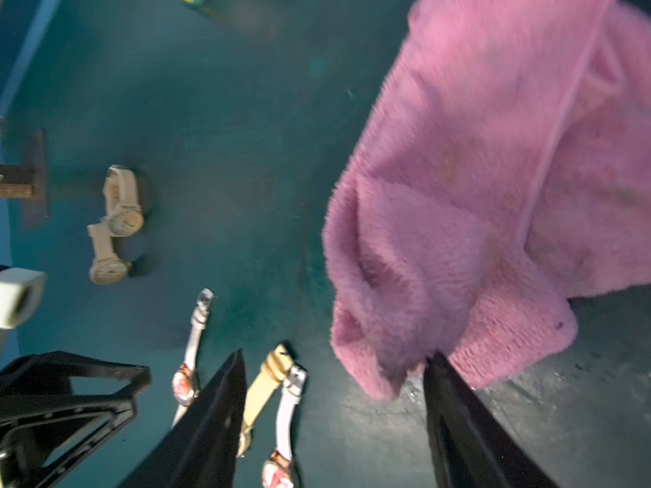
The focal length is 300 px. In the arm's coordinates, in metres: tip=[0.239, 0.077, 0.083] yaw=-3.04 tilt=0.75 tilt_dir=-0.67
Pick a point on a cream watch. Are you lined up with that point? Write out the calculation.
Cream watch: pixel (275, 367)
Where the gripper would land if lowered vertically: (413, 307)
Error right in the image ≈ -0.094 m
Error up in the image ≈ -0.053 m
Image right, in the arm's axes = (cos(yaw), sin(yaw)) = (cos(-3.04), sin(-3.04)) = (-0.995, -0.101)
Image up, in the arm's axes = (-sin(yaw), cos(yaw)) = (0.101, -0.995)
Move = error right · image right + error up · image up = -0.094 · (-0.995, -0.101) + (-0.053) · (0.101, -0.995) = (0.088, 0.062) m
Goal = tip + move = (0.239, 0.077) + (0.088, 0.062) = (0.327, 0.139) m
Length of the move = √(0.088² + 0.062²) = 0.108 m
Lined up (within 0.02 m)? 0.108 ≥ 0.02, so no
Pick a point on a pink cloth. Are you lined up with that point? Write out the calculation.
Pink cloth: pixel (550, 172)
Where the gripper would land if lowered vertically: (413, 307)
Error right in the image ≈ 0.060 m
Error up in the image ≈ 0.063 m
Image right, in the arm's axes = (cos(yaw), sin(yaw)) = (cos(-3.04), sin(-3.04)) = (-0.995, -0.101)
Image up, in the arm's axes = (-sin(yaw), cos(yaw)) = (0.101, -0.995)
Move = error right · image right + error up · image up = 0.060 · (-0.995, -0.101) + 0.063 · (0.101, -0.995) = (-0.053, -0.069) m
Goal = tip + move = (0.239, 0.077) + (-0.053, -0.069) = (0.186, 0.008) m
Length of the move = √((-0.053)² + (-0.069)²) = 0.087 m
Lined up (within 0.02 m)? 0.087 ≥ 0.02, so no
